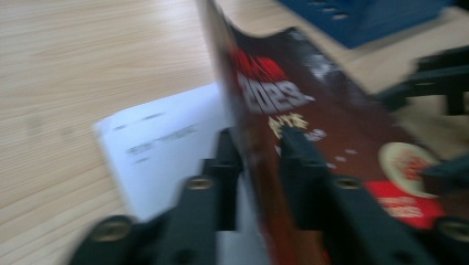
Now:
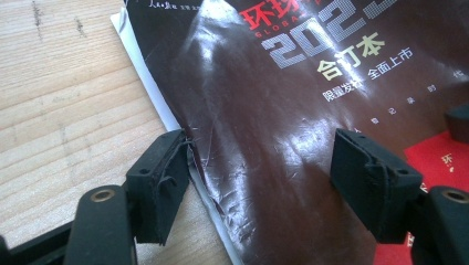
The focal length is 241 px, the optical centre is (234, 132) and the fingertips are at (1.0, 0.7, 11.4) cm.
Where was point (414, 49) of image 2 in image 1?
[327, 132]
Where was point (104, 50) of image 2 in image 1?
[83, 152]
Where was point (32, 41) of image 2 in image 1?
[26, 149]
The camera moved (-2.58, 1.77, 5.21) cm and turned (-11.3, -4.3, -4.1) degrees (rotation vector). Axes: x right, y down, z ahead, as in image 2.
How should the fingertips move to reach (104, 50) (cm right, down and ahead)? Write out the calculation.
Match in image 1: (83, 152)
Lens distortion: small
Without the rotation = (83, 152) rotated by (11.3, 4.3, 4.1) degrees = (107, 95)
Shift in y = 95 − 50 = 45 px
Pixels from centre = 95 − 132 = -37 px
Depth = (focal length × move down − pixels from centre × move ahead) / shift = (241 × 1.77 − (-37) × 5.21) / 45 = (426.57 − (-192.77)) / 45 = 619.34 / 45 = 13.8 cm
Right of the camera = (x − centre x) × depth / focal length = (104 − 234) × 13.8 / 241 = -7.4 cm
Down from the camera = (y − centre y) × depth / focal length = (50 − 132) × 13.8 / 241 = -4.7 cm
Offset = (right, down, depth) − fingertips = (-7.4, -4.7, 13.8) − (1.0, 0.7, 11.4) = (-8.4, -5.4, 2.4) cm
If I closed now, would that point be between the fingertips? no
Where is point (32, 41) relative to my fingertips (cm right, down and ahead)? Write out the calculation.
Match in image 1: (26, 149)
Lens distortion: small
Without the rotation = (26, 149) rotated by (11.3, 4.3, 4.1) degrees = (55, 88)
Shift in y = 88 − 41 = 47 px
Pixels from centre = 88 − 132 = -44 px
Depth = (focal length × move down − pixels from centre × move ahead) / shift = (241 × 1.77 − (-44) × 5.21) / 47 = (426.57 − (-229.24)) / 47 = 655.81 / 47 = 14.0 cm
Right of the camera ≈ -11.9 cm
Down from the camera ≈ -5.4 cm
Offset = (right, down, depth) − fingertips = (-11.9, -5.4, 14.0) − (1.0, 0.7, 11.4) = (-12.9, -6.1, 2.6) cm
If I closed now, would that point be between the fingertips? no
